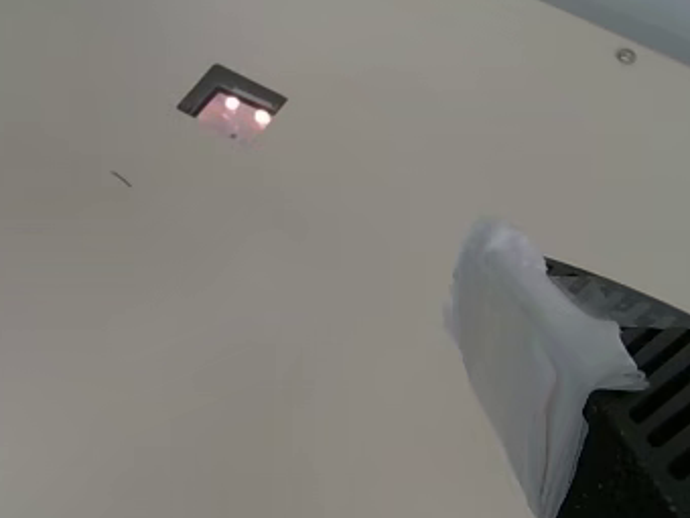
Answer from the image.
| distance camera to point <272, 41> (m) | 0.59 |
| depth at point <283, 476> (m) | 0.44 |
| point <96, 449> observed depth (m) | 0.43 |
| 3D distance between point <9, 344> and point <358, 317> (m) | 0.21 |
